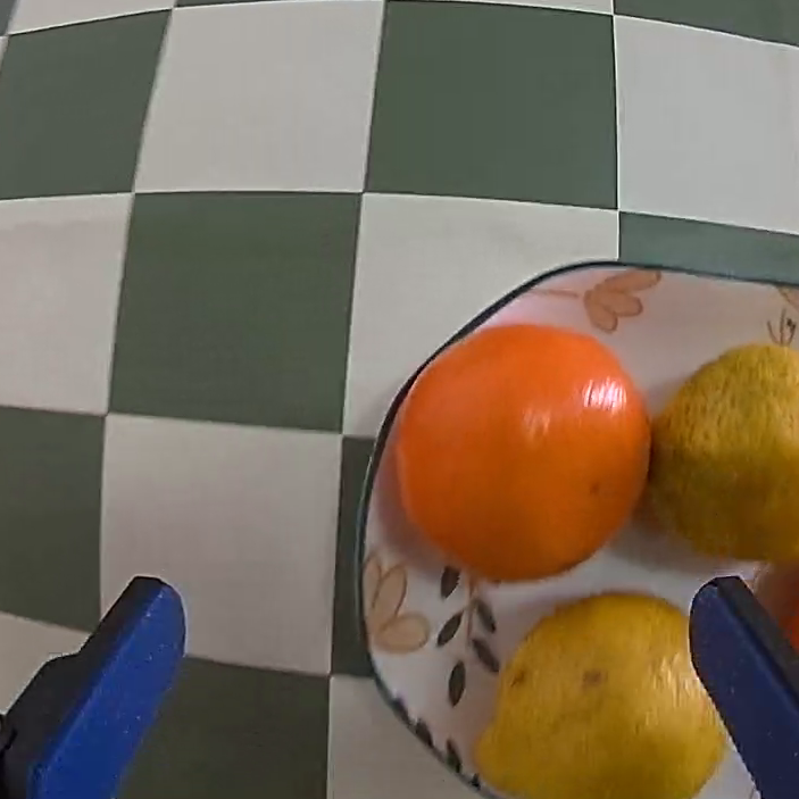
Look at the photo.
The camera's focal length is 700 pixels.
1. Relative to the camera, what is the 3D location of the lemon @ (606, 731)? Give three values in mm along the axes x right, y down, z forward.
(38, 73, 134)
